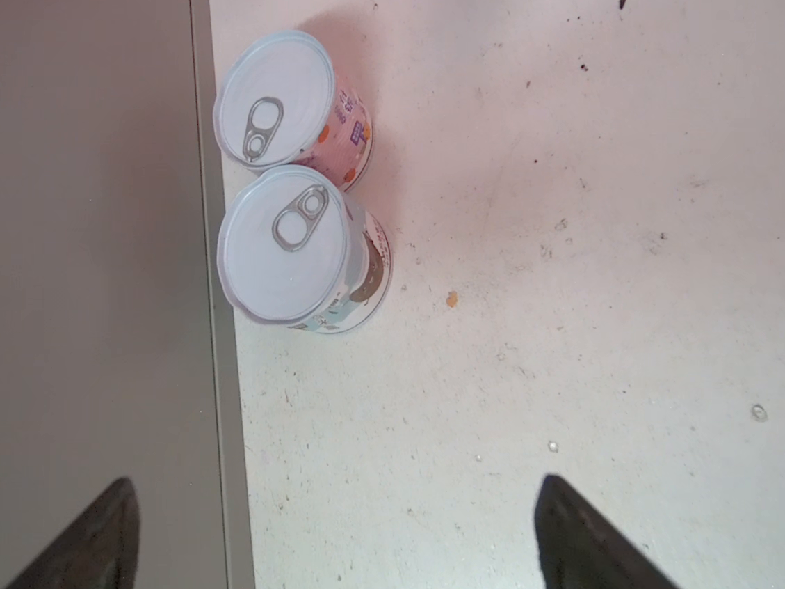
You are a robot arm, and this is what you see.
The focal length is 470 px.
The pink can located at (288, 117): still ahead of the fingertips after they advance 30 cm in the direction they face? no
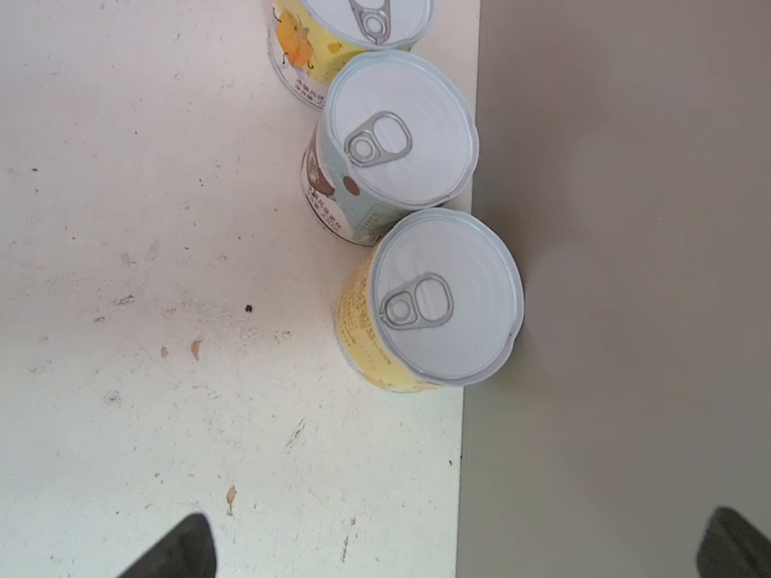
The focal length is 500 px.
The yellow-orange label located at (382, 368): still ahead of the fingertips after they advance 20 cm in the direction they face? no
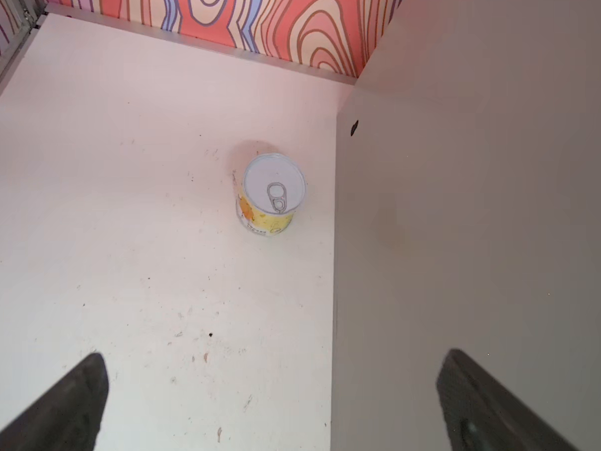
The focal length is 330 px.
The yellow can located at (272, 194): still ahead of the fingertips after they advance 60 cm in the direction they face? no
